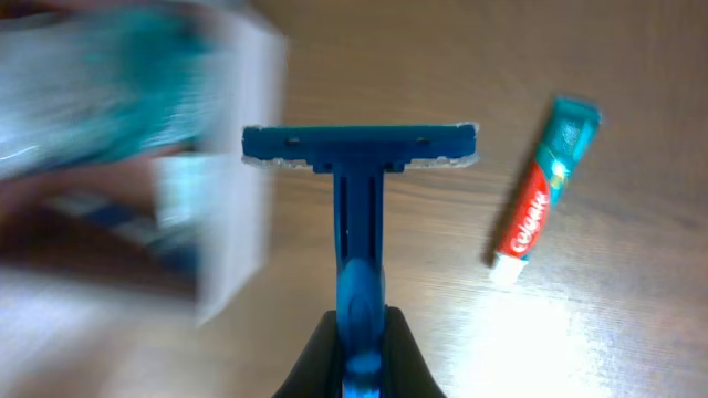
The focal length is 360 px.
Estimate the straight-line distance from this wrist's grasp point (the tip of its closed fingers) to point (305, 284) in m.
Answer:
0.229

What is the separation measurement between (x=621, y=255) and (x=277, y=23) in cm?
32.4

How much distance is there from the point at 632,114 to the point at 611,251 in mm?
106

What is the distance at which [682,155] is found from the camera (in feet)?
0.856

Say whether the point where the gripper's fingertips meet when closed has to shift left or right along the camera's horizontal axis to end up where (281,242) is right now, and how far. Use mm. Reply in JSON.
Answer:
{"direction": "left", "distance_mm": 60}

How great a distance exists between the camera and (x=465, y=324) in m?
0.309

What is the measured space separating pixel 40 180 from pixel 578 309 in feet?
1.536

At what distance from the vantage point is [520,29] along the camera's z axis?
0.254 m

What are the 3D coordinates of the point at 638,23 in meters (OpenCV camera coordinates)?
(0.199, -0.120, 0.245)

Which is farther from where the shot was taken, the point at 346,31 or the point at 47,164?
the point at 47,164

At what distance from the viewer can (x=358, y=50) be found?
0.881 ft

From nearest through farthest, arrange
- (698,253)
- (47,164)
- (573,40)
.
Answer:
1. (573,40)
2. (698,253)
3. (47,164)

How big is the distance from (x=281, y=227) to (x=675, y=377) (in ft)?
1.164

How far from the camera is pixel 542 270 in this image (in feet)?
0.955

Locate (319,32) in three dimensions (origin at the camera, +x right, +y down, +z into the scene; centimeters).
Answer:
(-2.4, -12.4, 26.9)

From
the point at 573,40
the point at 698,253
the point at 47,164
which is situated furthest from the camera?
the point at 47,164

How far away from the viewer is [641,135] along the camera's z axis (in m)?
0.261

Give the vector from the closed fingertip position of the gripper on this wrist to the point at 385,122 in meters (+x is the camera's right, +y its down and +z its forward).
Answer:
(0.027, -0.093, 0.184)

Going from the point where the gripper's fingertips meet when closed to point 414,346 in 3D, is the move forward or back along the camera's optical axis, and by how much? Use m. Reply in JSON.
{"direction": "back", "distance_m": 0.023}

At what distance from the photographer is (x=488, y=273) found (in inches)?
11.69

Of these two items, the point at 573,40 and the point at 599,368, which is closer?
the point at 573,40

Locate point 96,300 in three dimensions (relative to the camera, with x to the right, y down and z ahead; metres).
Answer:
(-0.247, 0.100, 0.346)

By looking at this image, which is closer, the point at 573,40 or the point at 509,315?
the point at 573,40

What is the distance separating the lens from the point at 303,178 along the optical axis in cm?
29.5

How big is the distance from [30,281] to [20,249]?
0.078m

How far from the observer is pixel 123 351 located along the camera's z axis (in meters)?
0.354

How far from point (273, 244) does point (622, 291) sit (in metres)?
0.290
